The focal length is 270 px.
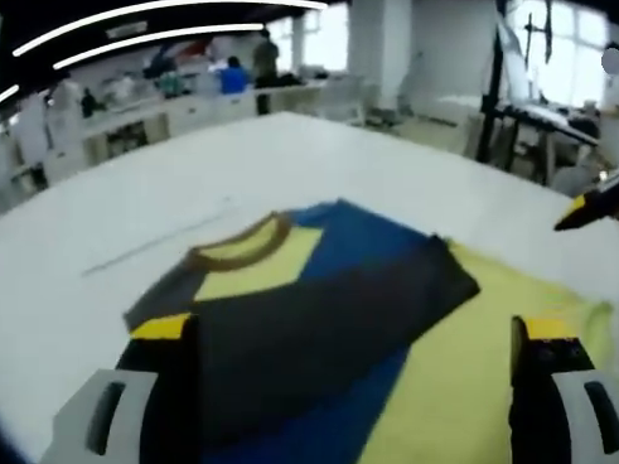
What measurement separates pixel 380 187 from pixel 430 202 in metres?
0.087

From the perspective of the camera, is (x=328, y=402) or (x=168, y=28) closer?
(x=328, y=402)

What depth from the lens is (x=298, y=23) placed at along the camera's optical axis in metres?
4.689

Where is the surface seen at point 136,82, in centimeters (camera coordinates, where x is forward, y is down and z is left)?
(414.4, -293.9, 383.0)

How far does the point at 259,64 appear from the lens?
13.208ft

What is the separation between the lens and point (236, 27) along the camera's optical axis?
478.9 centimetres

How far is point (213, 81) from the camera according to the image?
90.43 inches

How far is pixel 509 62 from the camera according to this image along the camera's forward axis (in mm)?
423

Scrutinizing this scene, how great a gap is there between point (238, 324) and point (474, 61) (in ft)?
15.490

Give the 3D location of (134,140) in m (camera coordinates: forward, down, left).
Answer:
(3.782, -1.466, 3.159)

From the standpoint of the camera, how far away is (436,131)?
355.9 cm

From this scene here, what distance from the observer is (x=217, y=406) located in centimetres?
15.0

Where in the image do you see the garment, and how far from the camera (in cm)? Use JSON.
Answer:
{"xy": [354, 351], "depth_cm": 18.7}

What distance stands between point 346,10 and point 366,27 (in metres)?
1.011

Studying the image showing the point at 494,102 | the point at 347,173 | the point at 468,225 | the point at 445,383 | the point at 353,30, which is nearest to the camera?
the point at 445,383

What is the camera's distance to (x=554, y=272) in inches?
8.42

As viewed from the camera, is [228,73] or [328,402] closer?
[328,402]

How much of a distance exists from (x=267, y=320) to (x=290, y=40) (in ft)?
21.449
